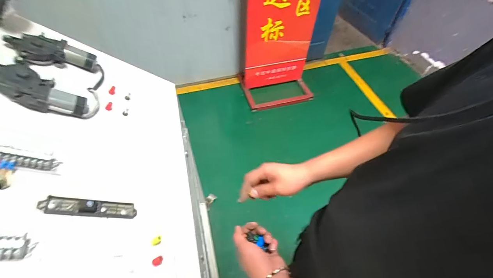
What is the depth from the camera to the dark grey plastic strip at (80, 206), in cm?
42.7
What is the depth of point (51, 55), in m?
0.541
